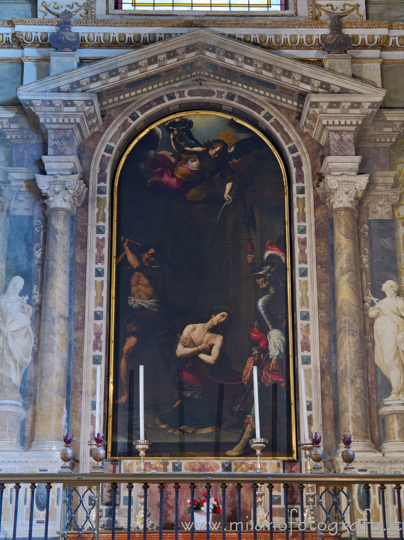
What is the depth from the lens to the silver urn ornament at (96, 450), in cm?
696.5
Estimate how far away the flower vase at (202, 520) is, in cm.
873.4
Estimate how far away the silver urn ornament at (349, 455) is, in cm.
659.8
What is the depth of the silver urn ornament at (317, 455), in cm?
673.8
